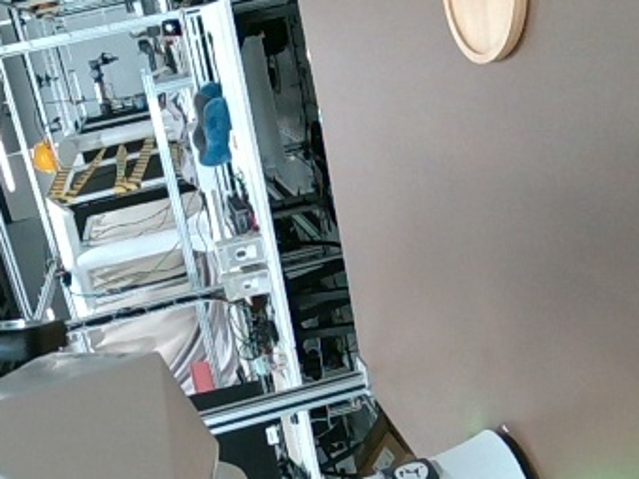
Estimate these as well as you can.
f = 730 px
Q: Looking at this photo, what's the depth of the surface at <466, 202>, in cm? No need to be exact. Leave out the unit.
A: 85
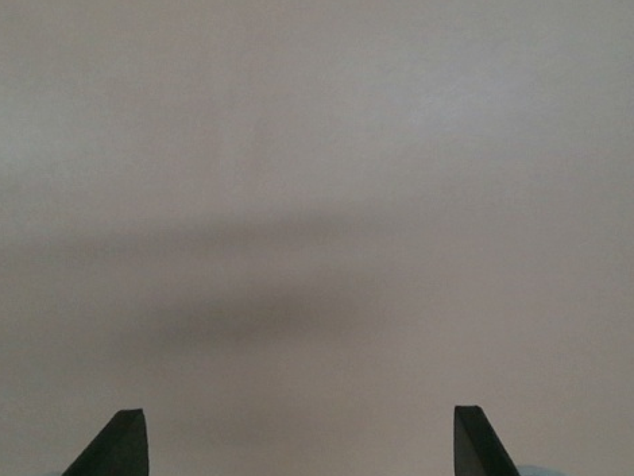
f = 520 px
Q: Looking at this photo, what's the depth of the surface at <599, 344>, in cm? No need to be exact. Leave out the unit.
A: 52
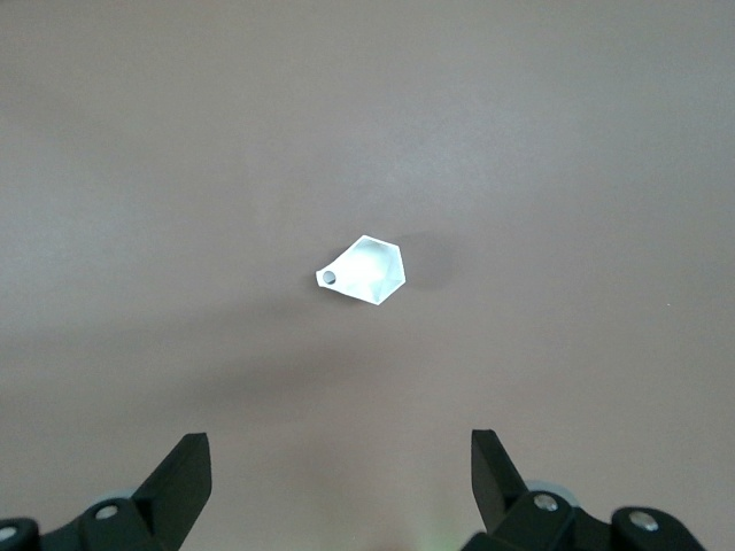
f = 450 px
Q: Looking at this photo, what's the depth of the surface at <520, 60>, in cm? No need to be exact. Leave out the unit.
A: 60
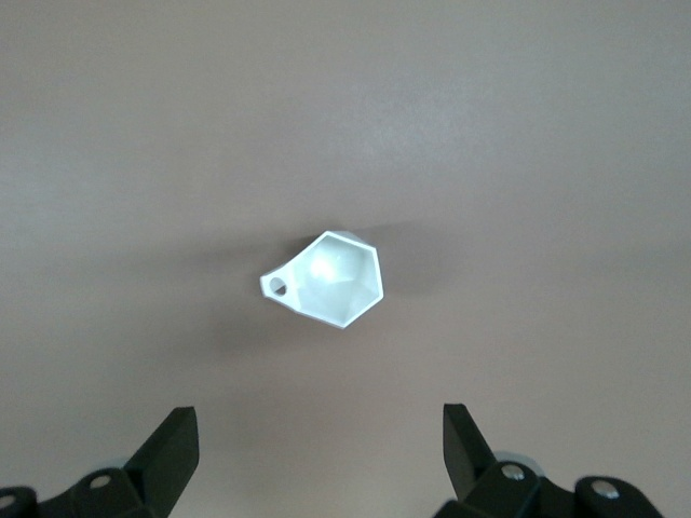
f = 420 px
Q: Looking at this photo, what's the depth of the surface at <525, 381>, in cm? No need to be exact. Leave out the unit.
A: 48
